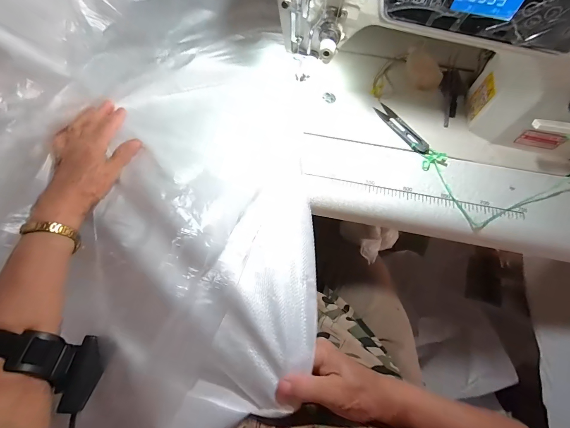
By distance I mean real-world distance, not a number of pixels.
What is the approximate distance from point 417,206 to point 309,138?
0.567ft

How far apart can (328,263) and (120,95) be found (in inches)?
18.65

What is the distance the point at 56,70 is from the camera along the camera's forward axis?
1.134 ft

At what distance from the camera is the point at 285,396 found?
0.874 feet

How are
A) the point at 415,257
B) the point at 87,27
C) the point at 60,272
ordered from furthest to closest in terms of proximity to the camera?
1. the point at 415,257
2. the point at 87,27
3. the point at 60,272

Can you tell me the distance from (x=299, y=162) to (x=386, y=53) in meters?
0.248

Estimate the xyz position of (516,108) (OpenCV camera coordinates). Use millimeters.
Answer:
(286, -130, 357)

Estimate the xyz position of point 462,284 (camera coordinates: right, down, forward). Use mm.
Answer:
(485, 193, 792)

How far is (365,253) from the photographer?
0.543m

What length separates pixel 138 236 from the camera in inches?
13.51

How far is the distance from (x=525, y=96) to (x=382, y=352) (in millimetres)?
381

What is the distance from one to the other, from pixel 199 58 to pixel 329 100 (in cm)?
19.6

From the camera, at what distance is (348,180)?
38.6 centimetres

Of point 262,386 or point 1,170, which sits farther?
point 1,170

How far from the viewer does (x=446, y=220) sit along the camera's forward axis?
37.2 cm

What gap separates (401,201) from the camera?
376 millimetres

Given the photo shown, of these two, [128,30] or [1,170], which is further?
[128,30]

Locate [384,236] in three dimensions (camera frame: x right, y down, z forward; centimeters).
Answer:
(18.8, 4.3, 54.5)

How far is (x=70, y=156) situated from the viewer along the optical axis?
35.8 centimetres

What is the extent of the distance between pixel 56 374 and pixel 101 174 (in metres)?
0.219

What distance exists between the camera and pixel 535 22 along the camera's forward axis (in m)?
0.265

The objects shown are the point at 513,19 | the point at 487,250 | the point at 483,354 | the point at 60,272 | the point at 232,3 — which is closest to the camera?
the point at 513,19
